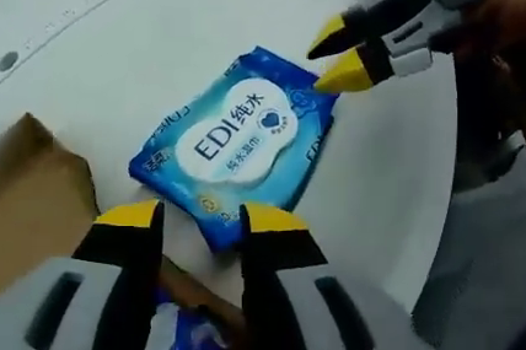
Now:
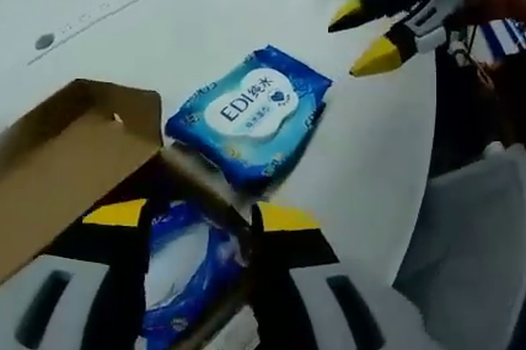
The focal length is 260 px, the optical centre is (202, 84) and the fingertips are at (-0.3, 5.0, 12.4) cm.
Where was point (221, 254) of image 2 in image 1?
[195, 338]
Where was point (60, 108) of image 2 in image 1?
[15, 148]
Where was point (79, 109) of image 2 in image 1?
[36, 146]
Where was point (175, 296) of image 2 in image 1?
out of view
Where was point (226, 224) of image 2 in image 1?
[198, 309]
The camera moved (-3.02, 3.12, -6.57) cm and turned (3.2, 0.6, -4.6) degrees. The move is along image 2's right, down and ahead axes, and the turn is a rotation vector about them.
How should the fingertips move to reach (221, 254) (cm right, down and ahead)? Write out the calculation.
Match in image 1: (195, 338)
Lens distortion: too large to triangulate
Depth ≈ 15.3 cm
Right of the camera ≈ 1.3 cm
Down from the camera ≈ 11.9 cm
Offset = (right, down, depth) - fingertips = (1.3, 11.9, 15.3) - (-0.3, 5.0, 12.4) = (1.6, 6.9, 2.9) cm
Between the fingers? no
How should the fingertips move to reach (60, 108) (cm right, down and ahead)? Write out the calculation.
Match in image 1: (15, 148)
Lens distortion: too large to triangulate
Depth ≈ 25.7 cm
Right of the camera ≈ -15.8 cm
Down from the camera ≈ 2.7 cm
Offset = (right, down, depth) - fingertips = (-15.8, 2.7, 25.7) - (-0.3, 5.0, 12.4) = (-15.5, -2.3, 13.3) cm
Between the fingers? no
